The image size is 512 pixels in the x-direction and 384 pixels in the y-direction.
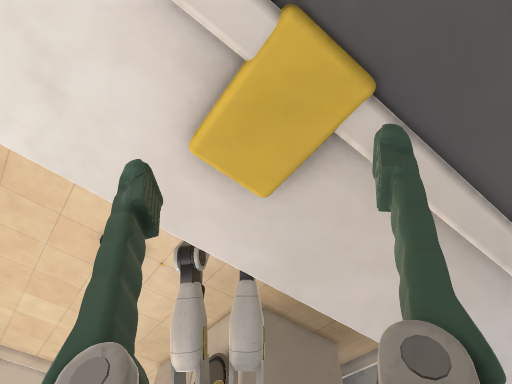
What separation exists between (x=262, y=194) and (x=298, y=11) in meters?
0.15

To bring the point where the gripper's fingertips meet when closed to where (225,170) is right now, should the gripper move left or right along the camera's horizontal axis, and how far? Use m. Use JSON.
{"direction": "left", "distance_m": 0.030}

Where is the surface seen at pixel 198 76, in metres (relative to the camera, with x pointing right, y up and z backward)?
(-0.048, 0.096, -0.248)

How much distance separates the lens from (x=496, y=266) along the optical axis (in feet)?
1.19

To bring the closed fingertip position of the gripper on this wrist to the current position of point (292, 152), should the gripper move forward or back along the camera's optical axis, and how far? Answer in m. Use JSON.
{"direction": "forward", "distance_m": 0.079}

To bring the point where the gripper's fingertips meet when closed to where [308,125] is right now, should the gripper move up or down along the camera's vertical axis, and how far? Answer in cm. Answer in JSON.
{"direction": "up", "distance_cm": 3.8}

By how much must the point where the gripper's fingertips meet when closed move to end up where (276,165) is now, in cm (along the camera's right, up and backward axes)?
(1.5, 0.8, -8.7)

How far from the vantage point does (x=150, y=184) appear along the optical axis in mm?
167

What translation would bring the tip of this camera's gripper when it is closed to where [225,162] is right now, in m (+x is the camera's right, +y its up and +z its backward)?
(-0.030, 0.011, -0.088)

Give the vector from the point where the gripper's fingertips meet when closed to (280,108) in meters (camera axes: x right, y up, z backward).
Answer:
(0.016, 0.050, -0.057)

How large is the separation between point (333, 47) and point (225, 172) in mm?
132

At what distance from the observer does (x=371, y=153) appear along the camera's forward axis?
25.5cm

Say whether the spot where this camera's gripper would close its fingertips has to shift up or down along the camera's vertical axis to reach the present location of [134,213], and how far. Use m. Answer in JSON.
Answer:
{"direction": "down", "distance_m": 0.025}

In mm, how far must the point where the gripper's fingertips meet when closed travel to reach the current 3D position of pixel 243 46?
94

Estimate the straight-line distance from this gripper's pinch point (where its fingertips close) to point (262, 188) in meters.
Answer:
0.10

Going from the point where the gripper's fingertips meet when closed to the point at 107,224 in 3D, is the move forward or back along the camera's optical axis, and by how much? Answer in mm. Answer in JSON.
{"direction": "back", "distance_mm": 46}

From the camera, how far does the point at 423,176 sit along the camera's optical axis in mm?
265

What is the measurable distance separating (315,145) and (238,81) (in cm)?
8.1

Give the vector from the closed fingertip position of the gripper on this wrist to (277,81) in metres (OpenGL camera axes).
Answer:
(0.013, 0.066, -0.045)

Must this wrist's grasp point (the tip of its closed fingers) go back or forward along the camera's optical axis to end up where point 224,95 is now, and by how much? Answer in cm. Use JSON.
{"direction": "forward", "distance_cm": 5.7}
